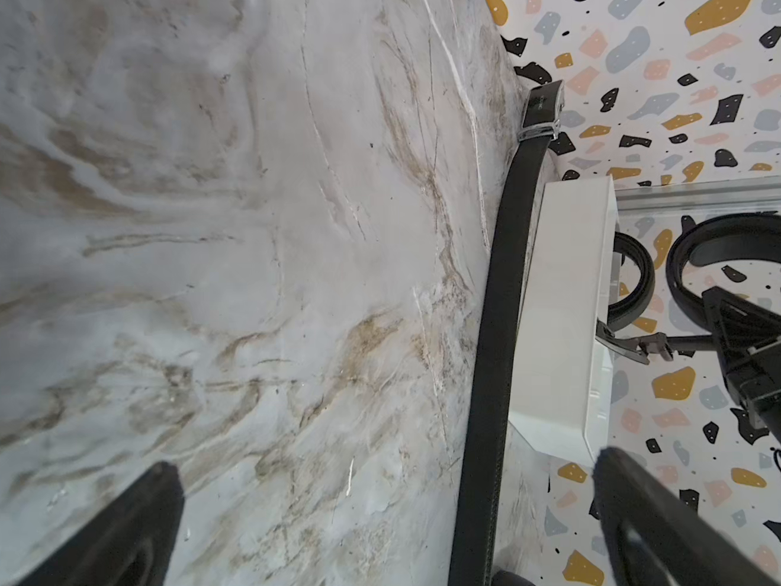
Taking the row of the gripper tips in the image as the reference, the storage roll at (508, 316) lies above it.
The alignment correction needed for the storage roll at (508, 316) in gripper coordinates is 4.9 in to the right and 5.0 in down.
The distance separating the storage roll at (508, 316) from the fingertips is 11.7 in.
